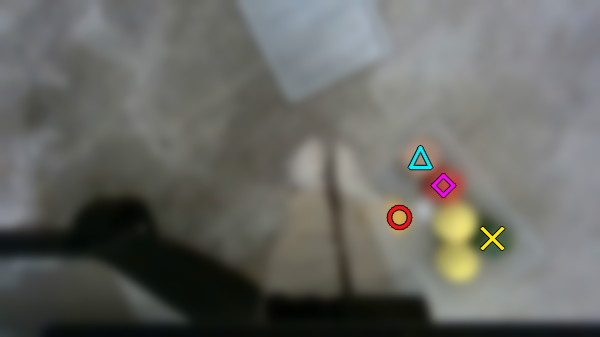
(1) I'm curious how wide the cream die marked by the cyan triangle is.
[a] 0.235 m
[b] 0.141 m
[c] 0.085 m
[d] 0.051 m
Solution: d
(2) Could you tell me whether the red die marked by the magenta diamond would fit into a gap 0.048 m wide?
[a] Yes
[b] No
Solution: b
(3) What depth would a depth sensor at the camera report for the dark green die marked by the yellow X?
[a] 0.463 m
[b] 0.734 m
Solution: a
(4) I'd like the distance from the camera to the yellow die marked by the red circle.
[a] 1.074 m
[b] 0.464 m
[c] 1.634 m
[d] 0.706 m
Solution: b
